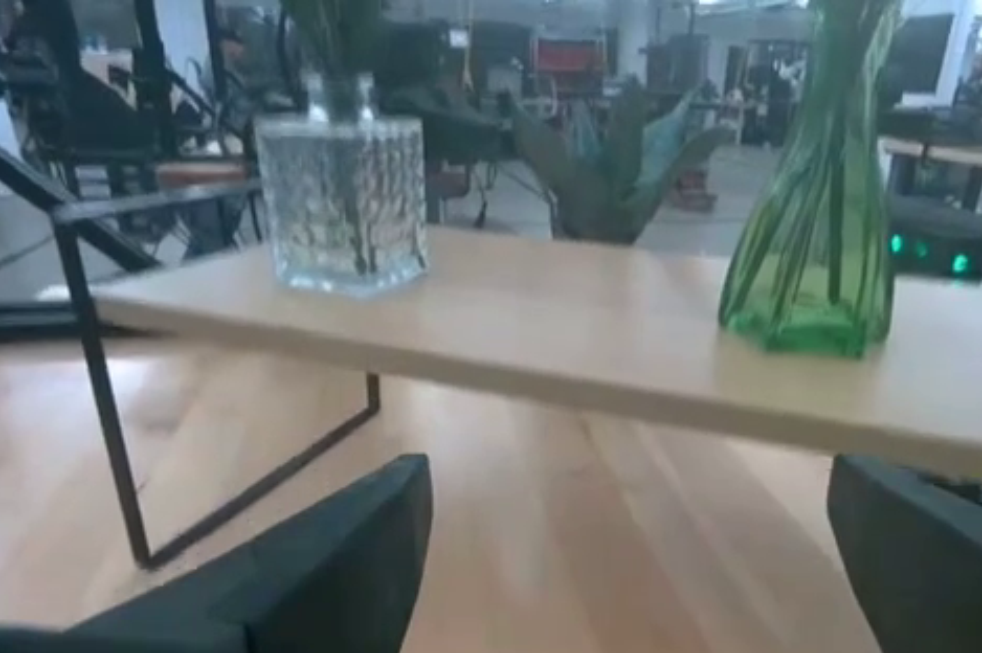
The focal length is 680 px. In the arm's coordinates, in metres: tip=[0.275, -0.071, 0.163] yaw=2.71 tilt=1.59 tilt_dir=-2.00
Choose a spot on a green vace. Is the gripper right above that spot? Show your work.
Green vace: at (815, 189)
Going straight down, the gripper lands: below the image
Gap right in the image ≈ 0.073 m
Gap up in the image ≈ 0.159 m
Image right, in the arm's axes = (cos(yaw), sin(yaw)) = (cos(2.71), sin(2.71)) = (-0.908, 0.418)
Image up, in the arm's axes = (-sin(yaw), cos(yaw)) = (-0.418, -0.908)
Move = gap right × image right + gap up × image up = 0.073 × (-0.908, 0.418) + 0.159 × (-0.418, -0.908) = (-0.133, -0.114) m
Goal = tip + move = (0.275, -0.071) + (-0.133, -0.114) = (0.142, -0.185) m
Distance to move = √((-0.133)² + (-0.114)²) = 0.175 m
Lined up (within 0.02 m)? 0.175 ≥ 0.02, so no
